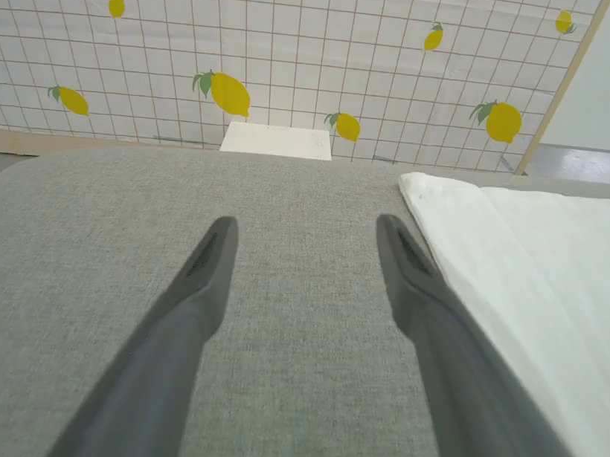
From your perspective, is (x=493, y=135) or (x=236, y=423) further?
(x=493, y=135)

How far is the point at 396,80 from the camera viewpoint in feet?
2.394

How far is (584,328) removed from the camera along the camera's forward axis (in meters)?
0.190

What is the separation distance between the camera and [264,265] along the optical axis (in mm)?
208

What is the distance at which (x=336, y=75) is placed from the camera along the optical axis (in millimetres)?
723

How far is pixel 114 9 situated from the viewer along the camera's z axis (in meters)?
0.633

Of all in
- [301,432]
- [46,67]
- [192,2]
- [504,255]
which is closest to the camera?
[301,432]

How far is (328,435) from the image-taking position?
143 mm

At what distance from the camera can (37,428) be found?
0.136 meters

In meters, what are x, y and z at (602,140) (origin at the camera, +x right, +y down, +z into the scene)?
(0.831, -0.247, 1.011)

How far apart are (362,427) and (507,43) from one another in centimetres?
77.7

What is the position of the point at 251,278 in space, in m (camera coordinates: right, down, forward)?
(-0.030, 0.027, 0.200)

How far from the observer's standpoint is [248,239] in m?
0.224

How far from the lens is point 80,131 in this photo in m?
0.805

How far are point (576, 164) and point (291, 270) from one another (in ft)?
3.891

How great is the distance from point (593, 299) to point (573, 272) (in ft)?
0.067

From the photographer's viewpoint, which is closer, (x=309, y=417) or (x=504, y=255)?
(x=309, y=417)

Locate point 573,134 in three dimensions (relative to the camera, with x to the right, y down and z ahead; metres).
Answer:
(0.740, -0.259, 1.001)

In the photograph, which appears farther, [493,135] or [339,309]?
[493,135]

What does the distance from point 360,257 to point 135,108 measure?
74.0 centimetres

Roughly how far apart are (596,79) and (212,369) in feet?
3.779

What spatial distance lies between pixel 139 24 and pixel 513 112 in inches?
30.78

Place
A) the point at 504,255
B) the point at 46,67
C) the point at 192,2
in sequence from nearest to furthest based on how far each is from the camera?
the point at 504,255, the point at 192,2, the point at 46,67
